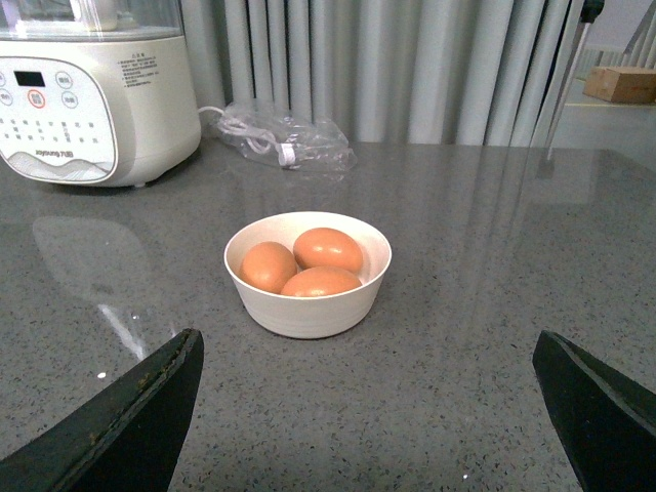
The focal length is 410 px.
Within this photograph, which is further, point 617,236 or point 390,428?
point 617,236

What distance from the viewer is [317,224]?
340mm

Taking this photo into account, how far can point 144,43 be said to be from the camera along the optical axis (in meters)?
0.442

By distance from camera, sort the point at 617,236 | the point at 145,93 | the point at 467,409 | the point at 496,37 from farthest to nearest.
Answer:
1. the point at 496,37
2. the point at 145,93
3. the point at 617,236
4. the point at 467,409

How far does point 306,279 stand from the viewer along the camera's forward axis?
0.891ft

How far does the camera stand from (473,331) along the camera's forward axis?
0.291 meters

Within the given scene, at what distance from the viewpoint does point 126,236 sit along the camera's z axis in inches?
15.99

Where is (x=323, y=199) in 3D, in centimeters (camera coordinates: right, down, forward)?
(-0.7, -6.2, 49.1)

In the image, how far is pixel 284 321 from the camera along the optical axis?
0.266 m

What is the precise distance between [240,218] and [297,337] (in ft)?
0.671

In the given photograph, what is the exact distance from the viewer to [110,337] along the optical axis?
282 millimetres

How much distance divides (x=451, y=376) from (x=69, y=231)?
1.279ft

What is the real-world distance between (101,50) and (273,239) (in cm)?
28.0

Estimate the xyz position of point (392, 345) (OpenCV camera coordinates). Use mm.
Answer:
(43, 65, 278)

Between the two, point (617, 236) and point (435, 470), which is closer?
point (435, 470)

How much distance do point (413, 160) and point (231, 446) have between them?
0.505 metres

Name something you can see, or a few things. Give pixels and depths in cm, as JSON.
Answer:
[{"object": "round white bowl", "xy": [309, 303], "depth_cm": 24.8}]

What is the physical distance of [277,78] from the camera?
25.66 inches
